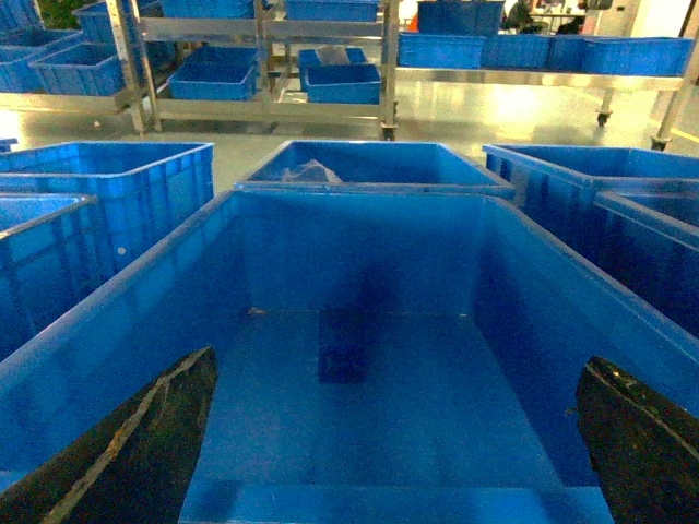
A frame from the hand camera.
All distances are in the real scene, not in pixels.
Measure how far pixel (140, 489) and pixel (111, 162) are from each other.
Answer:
~1064 mm.
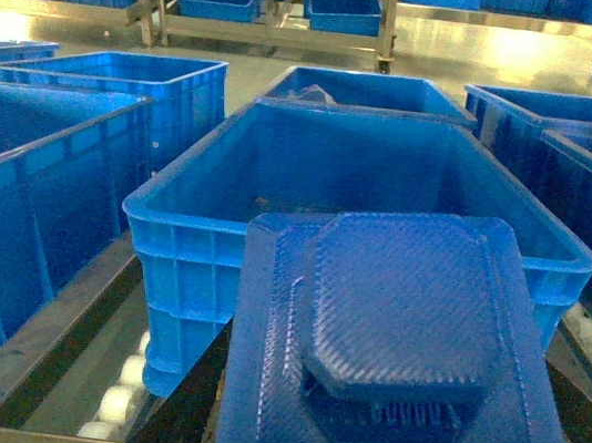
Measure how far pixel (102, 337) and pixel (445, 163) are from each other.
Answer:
~502 mm.
